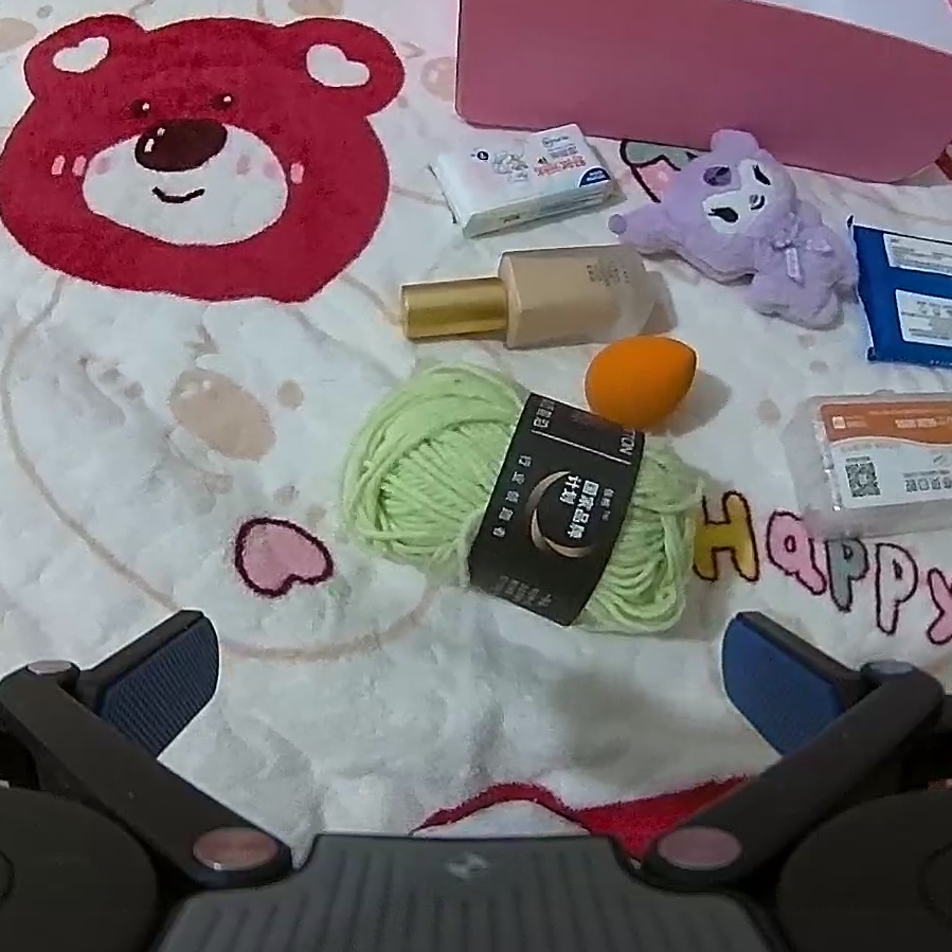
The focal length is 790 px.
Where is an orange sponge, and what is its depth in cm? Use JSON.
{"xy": [640, 374], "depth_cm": 30.9}
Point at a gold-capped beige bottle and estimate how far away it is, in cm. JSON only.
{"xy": [528, 299], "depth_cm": 34.0}
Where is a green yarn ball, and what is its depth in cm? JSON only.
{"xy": [528, 503], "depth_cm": 25.4}
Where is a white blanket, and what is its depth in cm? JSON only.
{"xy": [30, 439], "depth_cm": 31.3}
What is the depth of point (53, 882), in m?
0.05
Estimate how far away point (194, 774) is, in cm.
26.0
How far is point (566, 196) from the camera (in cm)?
37.8
